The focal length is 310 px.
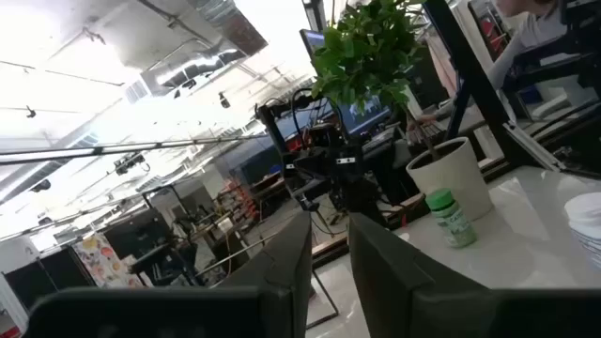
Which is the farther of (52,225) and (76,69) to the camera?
(52,225)

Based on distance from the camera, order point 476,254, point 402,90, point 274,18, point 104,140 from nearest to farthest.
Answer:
point 476,254 → point 402,90 → point 274,18 → point 104,140

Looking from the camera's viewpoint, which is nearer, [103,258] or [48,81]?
[48,81]

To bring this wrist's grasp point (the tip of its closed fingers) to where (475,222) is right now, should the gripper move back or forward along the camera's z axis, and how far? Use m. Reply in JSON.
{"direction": "forward", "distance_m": 0.353}

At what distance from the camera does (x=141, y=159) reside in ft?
15.368

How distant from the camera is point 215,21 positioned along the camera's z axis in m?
2.923

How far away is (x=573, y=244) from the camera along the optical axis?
1.045 ft

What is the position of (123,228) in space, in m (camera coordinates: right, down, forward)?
(-2.175, 0.689, 3.654)

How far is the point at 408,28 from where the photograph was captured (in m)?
0.532

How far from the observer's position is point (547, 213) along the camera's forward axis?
1.243ft

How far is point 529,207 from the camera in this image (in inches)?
16.12

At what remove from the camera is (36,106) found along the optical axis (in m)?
3.127

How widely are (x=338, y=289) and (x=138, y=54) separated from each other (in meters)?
3.635

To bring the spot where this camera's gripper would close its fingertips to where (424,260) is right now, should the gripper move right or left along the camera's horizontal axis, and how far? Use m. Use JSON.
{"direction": "right", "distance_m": 0.018}

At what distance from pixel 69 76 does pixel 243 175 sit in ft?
8.002

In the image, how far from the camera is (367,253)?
80 mm

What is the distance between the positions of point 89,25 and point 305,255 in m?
3.414

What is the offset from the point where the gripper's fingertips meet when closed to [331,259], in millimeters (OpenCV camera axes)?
(49, 163, 519)

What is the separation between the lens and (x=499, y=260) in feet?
1.176

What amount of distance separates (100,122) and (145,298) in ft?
15.133

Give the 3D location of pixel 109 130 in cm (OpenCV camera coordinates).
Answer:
(-260.4, -54.8, 405.3)

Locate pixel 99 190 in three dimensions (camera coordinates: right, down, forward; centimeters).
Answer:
(-310.1, 27.9, 458.1)

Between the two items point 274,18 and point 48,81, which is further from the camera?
point 274,18

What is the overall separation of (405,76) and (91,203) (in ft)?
17.376

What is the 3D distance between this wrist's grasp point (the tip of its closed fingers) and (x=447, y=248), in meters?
0.397

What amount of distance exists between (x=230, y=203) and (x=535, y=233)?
462.3 cm

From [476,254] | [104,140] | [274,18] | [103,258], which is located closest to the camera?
[476,254]
